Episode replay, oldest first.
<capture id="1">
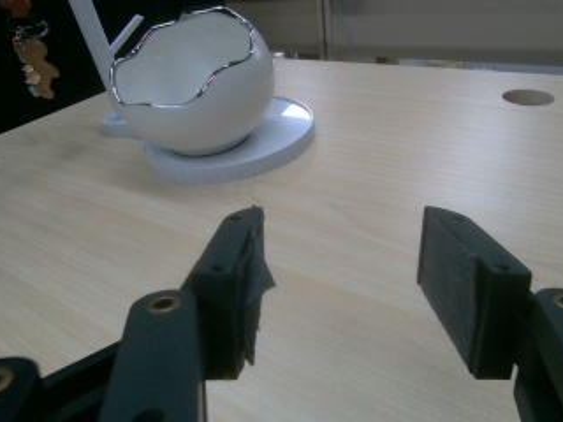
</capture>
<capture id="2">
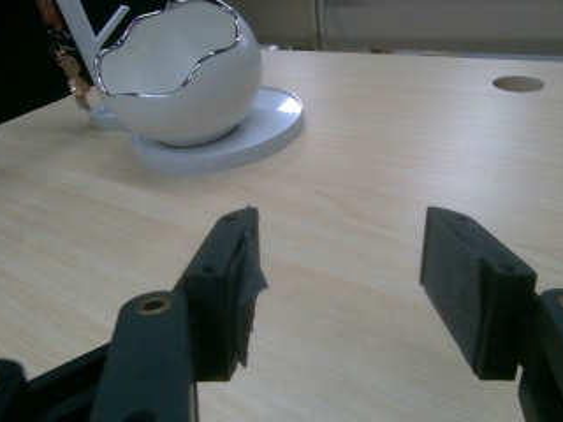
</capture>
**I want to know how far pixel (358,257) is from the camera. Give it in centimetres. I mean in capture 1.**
22.9 cm

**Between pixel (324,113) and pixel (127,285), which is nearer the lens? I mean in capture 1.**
pixel (127,285)

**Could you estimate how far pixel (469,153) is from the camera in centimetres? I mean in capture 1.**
30.6 cm

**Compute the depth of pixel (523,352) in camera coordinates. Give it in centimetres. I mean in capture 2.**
6.9 cm

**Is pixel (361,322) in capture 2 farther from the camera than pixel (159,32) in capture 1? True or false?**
false

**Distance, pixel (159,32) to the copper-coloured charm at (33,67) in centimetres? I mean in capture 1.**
14.8 cm

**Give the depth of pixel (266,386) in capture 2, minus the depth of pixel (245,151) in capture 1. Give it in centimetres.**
-16.5 cm

